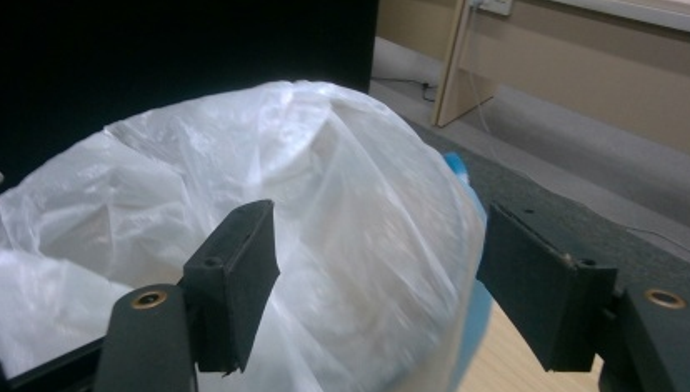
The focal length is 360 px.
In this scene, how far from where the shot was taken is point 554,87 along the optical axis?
4.684 feet

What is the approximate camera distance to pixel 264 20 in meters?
1.202

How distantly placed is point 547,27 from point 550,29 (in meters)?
0.014

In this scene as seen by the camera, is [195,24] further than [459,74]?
No

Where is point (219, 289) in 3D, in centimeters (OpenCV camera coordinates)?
(-2.3, 1.7, 6.6)

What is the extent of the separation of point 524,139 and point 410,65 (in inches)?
36.59

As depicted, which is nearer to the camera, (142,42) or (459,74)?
(142,42)

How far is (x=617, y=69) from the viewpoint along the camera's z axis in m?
1.253

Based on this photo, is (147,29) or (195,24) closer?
(147,29)

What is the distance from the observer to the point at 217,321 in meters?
0.067

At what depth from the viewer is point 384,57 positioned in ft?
8.201

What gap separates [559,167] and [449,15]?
2.825 ft

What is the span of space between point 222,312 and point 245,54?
1.288 metres

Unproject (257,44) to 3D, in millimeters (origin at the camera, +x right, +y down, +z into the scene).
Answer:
(-296, -514, 1227)

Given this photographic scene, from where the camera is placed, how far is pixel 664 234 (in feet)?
4.567

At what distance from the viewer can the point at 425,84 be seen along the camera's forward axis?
2229 millimetres

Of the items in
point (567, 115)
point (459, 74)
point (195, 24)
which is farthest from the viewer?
point (567, 115)

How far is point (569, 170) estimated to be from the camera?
1668 mm

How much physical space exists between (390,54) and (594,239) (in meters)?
1.759

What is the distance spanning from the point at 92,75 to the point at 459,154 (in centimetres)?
143.8

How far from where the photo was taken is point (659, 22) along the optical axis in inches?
43.65

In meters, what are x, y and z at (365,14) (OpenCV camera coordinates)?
(0.080, -0.694, 1.380)

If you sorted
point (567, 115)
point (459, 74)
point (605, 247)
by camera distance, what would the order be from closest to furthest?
point (605, 247)
point (459, 74)
point (567, 115)
